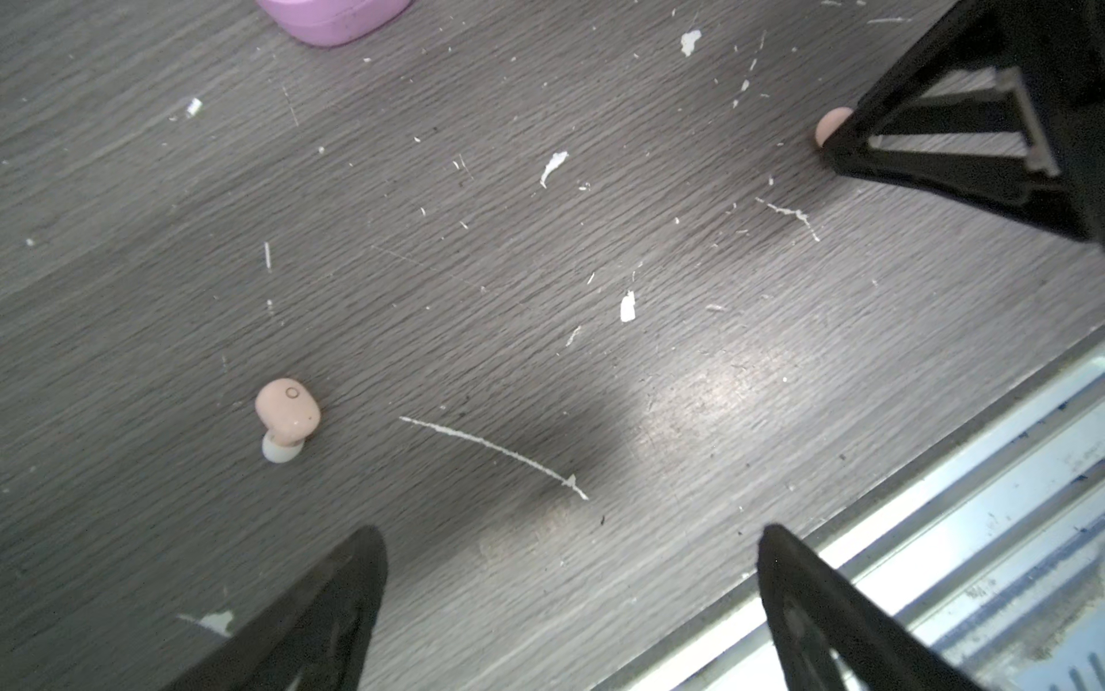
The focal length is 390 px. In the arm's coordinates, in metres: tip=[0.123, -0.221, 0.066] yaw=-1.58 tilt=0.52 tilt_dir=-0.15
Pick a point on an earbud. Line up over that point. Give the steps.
Earbud: at (289, 413)
Spot straight below the gripper: (550, 473)
Offset right in the image ≈ -0.091 m
Offset up in the image ≈ 0.026 m
Image right, in the arm's axes = (cos(yaw), sin(yaw)) = (cos(-1.58), sin(-1.58)) = (-0.009, -1.000)
Image up, in the arm's axes = (-sin(yaw), cos(yaw)) = (1.000, -0.009)
Move = offset right × image right + offset up × image up = -0.091 × (-0.009, -1.000) + 0.026 × (1.000, -0.009) = (0.027, 0.091) m
New position = tip + move = (0.123, -0.221) + (0.027, 0.091) = (0.150, -0.130) m
Distance to move = √(0.027² + 0.091²) = 0.095 m
Lined up before moving (within 0.02 m)? 0.095 ≥ 0.02, so no
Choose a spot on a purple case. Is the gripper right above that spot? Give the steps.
Purple case: at (324, 22)
Spot straight below the gripper: (550, 473)
Offset right in the image ≈ -0.079 m
Offset up in the image ≈ 0.151 m
Image right, in the arm's axes = (cos(yaw), sin(yaw)) = (cos(-1.58), sin(-1.58)) = (-0.009, -1.000)
Image up, in the arm's axes = (-sin(yaw), cos(yaw)) = (1.000, -0.009)
Move = offset right × image right + offset up × image up = -0.079 × (-0.009, -1.000) + 0.151 × (1.000, -0.009) = (0.152, 0.078) m
New position = tip + move = (0.123, -0.221) + (0.152, 0.078) = (0.275, -0.143) m
Distance to move = √(0.152² + 0.078²) = 0.171 m
Lined up (within 0.02 m)? 0.171 ≥ 0.02, so no
